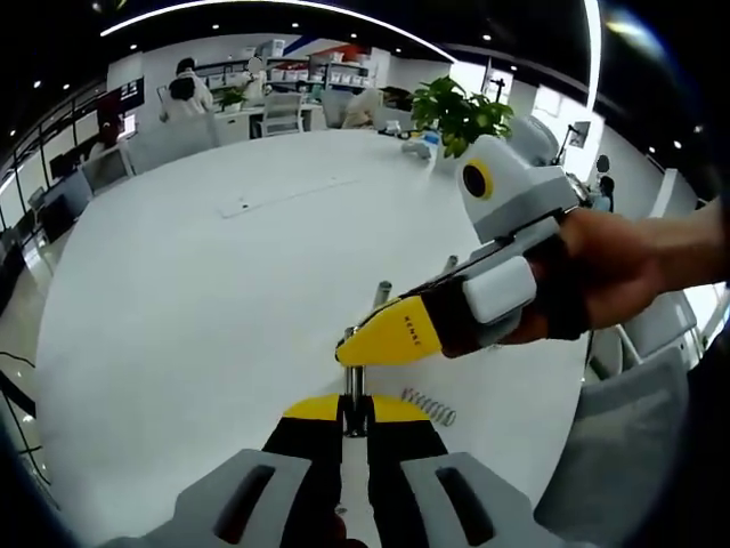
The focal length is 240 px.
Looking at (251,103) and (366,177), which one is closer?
(366,177)

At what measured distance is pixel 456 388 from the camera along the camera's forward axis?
20.2 centimetres

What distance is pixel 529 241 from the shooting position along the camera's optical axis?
9.6cm

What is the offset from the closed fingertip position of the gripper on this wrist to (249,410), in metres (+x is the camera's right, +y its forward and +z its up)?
(-0.094, 0.049, -0.045)

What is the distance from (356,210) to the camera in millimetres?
414

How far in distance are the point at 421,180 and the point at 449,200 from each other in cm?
11.3

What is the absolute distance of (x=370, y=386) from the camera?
0.647 feet

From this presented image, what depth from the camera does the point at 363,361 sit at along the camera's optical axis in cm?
10.9

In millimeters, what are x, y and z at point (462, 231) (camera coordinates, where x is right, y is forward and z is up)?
(197, 420, 101)

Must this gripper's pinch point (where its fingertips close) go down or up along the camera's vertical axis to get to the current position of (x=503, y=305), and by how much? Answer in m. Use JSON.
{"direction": "up", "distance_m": 0.050}

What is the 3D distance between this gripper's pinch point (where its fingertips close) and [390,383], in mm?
95

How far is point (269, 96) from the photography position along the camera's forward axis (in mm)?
1952

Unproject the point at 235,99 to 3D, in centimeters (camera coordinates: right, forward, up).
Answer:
(-163.7, 217.9, 244.8)

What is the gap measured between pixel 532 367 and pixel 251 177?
0.639m

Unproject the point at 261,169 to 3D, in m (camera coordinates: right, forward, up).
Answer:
(-0.247, 0.529, 0.292)

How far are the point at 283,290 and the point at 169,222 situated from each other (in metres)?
0.305

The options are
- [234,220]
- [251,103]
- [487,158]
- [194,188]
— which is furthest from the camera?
[251,103]

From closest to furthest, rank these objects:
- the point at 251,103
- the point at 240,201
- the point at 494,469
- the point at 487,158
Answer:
the point at 487,158, the point at 494,469, the point at 240,201, the point at 251,103

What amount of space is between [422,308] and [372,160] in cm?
69.2

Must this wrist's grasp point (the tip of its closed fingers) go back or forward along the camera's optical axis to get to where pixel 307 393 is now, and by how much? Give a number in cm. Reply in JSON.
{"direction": "forward", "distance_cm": 7.0}

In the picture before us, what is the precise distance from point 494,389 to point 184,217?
53.8 cm

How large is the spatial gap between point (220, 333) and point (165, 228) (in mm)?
276

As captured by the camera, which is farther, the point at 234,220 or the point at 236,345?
the point at 234,220

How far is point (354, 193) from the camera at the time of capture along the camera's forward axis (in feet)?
1.533

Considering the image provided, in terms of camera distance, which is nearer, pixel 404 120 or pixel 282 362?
pixel 282 362

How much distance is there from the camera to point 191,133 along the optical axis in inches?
27.73

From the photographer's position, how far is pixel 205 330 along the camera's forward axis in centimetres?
20.9
